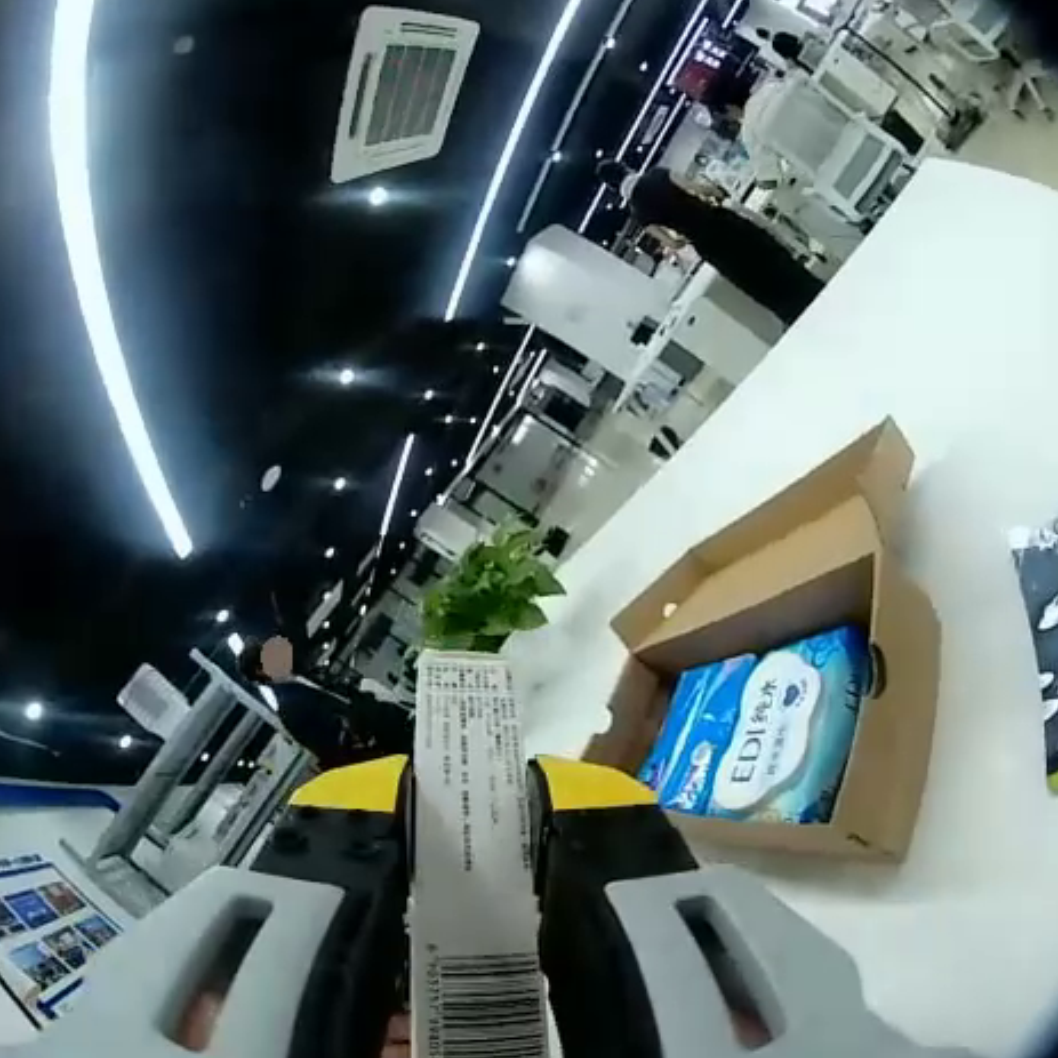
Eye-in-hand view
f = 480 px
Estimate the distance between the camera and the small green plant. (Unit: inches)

35.4 inches

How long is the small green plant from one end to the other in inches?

11.8 inches

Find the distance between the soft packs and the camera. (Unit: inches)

9.6 inches

